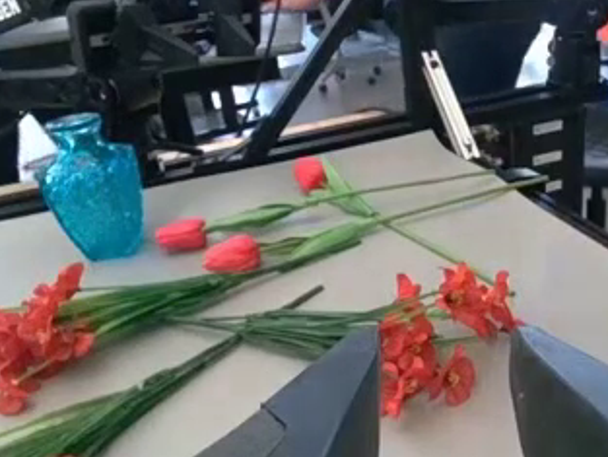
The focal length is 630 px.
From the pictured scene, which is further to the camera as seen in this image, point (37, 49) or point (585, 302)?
point (37, 49)

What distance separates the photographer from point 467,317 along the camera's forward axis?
38.5 cm

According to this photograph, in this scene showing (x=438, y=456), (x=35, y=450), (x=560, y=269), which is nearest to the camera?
(x=438, y=456)

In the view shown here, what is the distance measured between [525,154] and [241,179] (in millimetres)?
393

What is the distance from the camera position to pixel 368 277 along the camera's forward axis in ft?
1.64

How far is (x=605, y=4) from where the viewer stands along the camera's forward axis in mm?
787

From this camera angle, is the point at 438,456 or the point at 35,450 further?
the point at 35,450

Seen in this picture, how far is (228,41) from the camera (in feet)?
2.06

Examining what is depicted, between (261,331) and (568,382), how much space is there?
0.37 m

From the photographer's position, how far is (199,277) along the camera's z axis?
51.0cm

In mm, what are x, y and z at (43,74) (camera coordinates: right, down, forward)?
(-281, -167, 739)

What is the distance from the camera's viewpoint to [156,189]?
75.0cm

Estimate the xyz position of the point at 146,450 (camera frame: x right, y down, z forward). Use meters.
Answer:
(-0.087, 0.125, 0.362)

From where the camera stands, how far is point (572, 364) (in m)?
0.08

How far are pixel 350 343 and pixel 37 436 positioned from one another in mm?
326

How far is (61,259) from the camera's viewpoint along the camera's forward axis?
0.62 m

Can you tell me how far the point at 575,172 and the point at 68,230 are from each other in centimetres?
66.2

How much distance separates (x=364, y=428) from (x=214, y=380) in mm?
343

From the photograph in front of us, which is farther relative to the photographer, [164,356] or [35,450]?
[164,356]

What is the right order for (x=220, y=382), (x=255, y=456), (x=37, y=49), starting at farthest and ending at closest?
(x=37, y=49) → (x=220, y=382) → (x=255, y=456)

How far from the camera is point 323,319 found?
426mm

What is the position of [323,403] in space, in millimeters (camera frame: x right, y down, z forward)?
(2, 21, 74)

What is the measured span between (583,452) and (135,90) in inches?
27.35
